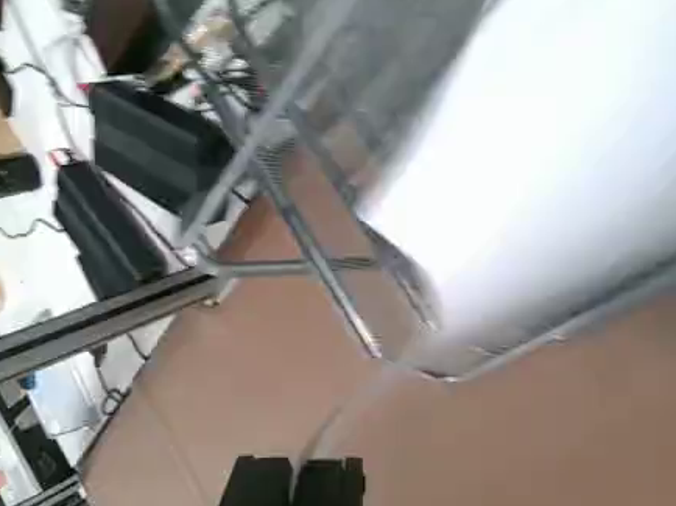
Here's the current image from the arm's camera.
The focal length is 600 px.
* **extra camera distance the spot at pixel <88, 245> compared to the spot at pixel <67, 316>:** 26.7 cm
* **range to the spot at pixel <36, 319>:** 151.0 cm
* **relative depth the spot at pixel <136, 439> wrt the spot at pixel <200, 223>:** 89.9 cm
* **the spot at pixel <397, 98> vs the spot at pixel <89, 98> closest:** the spot at pixel <397, 98>
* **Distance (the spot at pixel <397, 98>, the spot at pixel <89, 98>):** 60.5 cm
